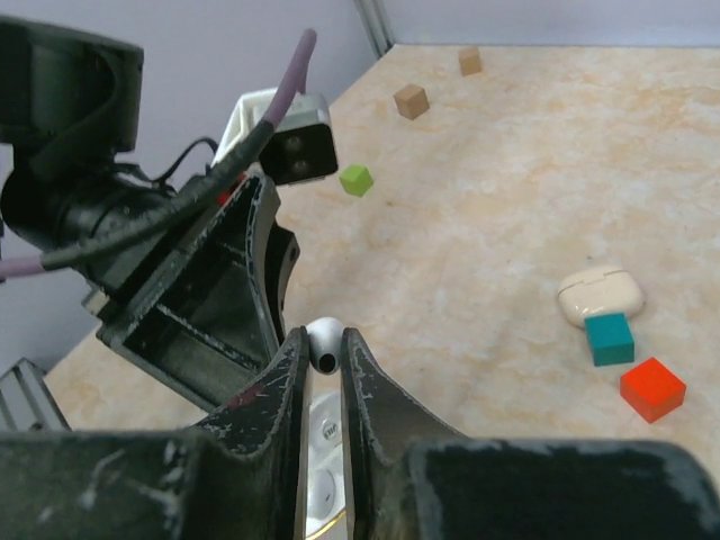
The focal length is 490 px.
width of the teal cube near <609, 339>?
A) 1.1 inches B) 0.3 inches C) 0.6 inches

A

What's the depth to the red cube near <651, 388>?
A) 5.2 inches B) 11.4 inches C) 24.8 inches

B

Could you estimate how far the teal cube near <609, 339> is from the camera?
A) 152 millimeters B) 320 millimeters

B

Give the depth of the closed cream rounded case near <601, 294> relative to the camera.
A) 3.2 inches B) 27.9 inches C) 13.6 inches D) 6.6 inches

C

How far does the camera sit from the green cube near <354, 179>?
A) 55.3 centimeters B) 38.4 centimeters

A

